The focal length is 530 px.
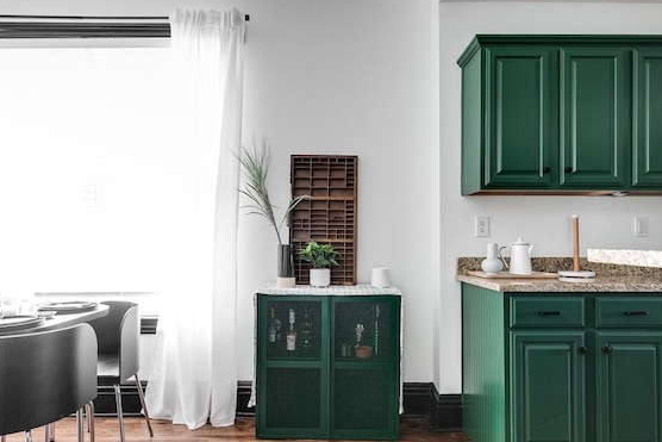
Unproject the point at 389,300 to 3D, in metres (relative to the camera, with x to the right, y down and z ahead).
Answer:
(0.32, 0.43, 2.88)

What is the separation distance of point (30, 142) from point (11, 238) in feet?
2.01

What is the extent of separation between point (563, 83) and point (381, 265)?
1.43m

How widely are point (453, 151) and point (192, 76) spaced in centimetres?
160

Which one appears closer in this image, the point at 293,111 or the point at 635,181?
the point at 635,181

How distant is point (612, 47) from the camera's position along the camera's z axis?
2.71 m

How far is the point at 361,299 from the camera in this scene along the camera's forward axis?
9.46ft

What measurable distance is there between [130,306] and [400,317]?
1.48 m

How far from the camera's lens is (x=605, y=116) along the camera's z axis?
2.73m

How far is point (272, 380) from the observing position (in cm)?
288

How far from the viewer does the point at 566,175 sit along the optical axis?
2737 millimetres

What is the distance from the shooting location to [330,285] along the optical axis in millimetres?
3183

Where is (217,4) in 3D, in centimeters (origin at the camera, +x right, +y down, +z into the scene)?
(-71, -136, 333)

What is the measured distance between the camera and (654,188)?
2.74 metres

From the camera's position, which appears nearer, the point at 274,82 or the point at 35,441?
the point at 35,441

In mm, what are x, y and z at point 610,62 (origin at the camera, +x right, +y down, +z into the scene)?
(1433, -813, 2717)

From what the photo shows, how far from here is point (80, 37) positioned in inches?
129

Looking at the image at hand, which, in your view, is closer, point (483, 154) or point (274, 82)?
point (483, 154)

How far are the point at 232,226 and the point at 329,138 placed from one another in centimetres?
80

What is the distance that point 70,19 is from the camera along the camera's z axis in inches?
129

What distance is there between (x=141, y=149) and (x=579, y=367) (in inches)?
107
